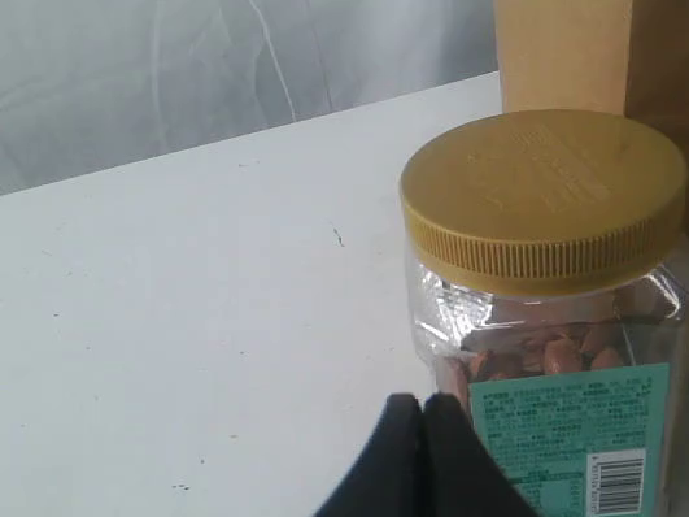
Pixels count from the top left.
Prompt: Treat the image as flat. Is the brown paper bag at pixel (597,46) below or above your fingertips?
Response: above

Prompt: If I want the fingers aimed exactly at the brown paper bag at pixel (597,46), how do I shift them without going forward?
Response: right: 70mm and up: 65mm

